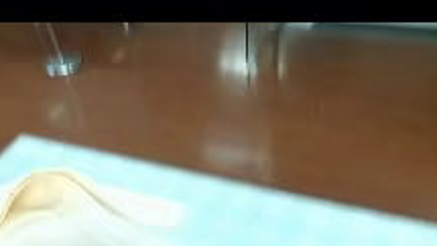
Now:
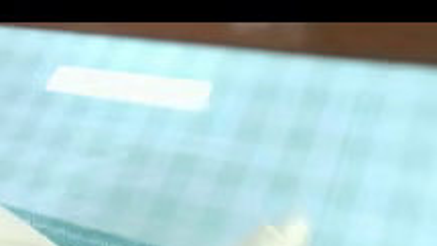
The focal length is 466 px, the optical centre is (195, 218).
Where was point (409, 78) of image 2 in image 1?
[365, 214]
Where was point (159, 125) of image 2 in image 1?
[162, 226]
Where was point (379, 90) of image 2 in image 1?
[342, 220]
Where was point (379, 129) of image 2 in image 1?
out of view
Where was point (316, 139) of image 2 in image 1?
out of view
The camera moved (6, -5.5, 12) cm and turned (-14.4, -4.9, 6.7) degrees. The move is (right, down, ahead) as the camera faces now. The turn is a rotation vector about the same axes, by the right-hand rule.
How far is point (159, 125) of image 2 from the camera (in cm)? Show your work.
Match in image 1: (162, 226)
Lens distortion: small
With the camera's turn undone = (162, 226) rotated by (14.4, 4.9, -6.7) degrees = (196, 109)
Parallax in x = 196 − 159 = 37 px
Pixels from centre = 196 − 195 = 1 px
Depth = (focal length × move right − pixels from centre × move ahead) / parallax = (466 × 6 − 1 × 12) / 37 = (2796 − 12) / 37 = 2784 / 37 = 75.2 cm
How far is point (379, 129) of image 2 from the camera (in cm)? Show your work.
Match in image 1: out of view, so can't triangulate
Depth ≈ 65.5 cm
